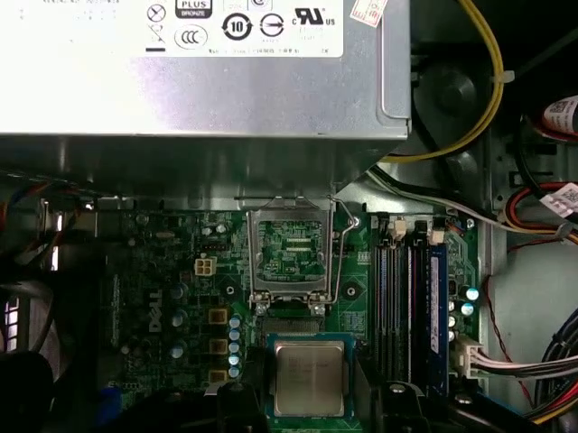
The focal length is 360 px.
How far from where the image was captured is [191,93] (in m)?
0.08

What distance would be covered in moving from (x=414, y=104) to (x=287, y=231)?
121mm

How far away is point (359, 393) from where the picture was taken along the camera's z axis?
0.13 metres

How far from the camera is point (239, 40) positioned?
0.08 m

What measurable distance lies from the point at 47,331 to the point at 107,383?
3.41 inches

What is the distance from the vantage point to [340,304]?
8.76 inches

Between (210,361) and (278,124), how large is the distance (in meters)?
0.18

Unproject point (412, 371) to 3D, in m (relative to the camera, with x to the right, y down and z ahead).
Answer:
(0.075, 0.092, 0.217)

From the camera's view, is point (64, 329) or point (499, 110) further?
point (499, 110)

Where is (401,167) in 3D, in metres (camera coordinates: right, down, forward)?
(0.074, -0.035, 0.236)

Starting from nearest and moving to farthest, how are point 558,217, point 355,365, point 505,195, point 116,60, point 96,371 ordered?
point 116,60, point 355,365, point 96,371, point 558,217, point 505,195

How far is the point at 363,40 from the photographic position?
0.08m

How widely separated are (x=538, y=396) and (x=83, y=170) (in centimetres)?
23.7

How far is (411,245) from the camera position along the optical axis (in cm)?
21.5

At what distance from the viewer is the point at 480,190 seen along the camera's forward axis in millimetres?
236

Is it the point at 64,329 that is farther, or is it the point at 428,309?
the point at 428,309

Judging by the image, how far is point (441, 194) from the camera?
0.22 metres
